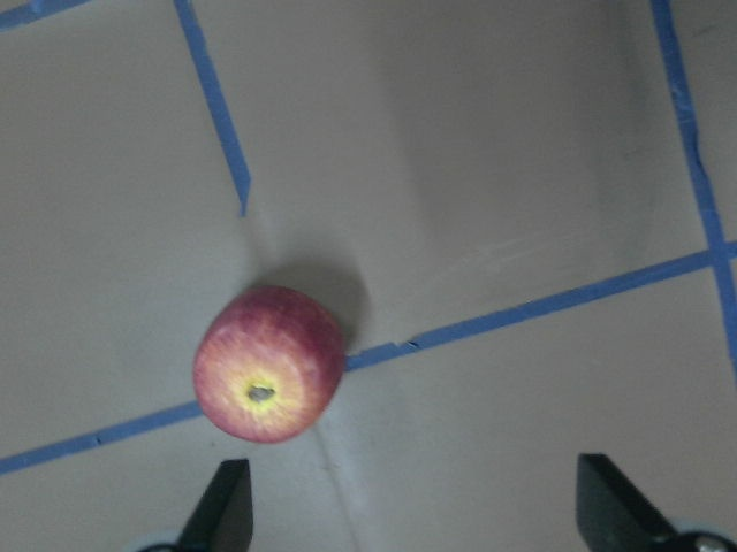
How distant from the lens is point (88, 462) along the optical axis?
32.8 centimetres

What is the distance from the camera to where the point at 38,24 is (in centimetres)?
28.6

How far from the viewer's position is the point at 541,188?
0.965 feet

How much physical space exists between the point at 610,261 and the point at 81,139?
0.991ft

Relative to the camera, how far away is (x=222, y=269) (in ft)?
1.003

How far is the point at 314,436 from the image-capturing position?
321 millimetres

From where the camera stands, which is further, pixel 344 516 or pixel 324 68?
pixel 344 516

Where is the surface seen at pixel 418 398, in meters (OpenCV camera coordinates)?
(0.028, 0.072, 0.315)

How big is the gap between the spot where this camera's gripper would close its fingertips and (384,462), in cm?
17.2

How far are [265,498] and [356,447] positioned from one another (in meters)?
0.066

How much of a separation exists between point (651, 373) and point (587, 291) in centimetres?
6.3

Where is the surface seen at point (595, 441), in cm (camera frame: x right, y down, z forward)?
(13.3, 9.8, 31.8)

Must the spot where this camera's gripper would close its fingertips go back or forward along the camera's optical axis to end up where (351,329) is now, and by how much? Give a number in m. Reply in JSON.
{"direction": "forward", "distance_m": 0.150}

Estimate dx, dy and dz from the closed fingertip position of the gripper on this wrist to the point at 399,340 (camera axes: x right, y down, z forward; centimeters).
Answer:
(0.4, -2.0, 15.0)

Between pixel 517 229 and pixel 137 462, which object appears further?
pixel 137 462

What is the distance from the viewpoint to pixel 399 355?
311 millimetres

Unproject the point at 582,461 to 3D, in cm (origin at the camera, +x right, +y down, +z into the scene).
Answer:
(5.6, 5.0, 14.3)

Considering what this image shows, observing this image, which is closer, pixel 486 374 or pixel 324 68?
pixel 324 68

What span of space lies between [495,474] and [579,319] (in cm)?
10.6

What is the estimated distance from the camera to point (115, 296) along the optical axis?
0.310 metres

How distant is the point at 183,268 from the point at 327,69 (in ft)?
0.449

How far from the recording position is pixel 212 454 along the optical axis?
1.065 feet

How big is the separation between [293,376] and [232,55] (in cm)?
17.3

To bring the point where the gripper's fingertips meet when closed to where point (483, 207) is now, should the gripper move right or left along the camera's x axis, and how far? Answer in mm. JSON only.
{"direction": "right", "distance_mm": 50}

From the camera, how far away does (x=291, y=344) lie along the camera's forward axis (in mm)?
247
